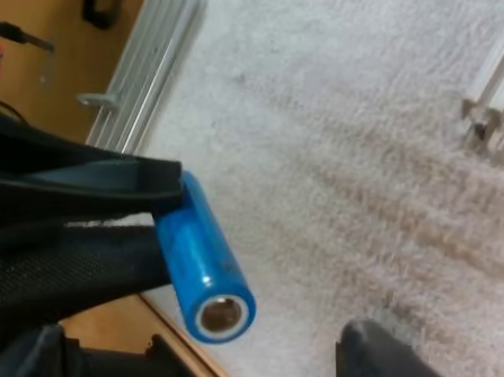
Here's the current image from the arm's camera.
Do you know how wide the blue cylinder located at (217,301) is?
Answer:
About 1.7 cm across.
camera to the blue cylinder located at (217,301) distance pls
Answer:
The camera is 17.0 cm from the blue cylinder located at (217,301).
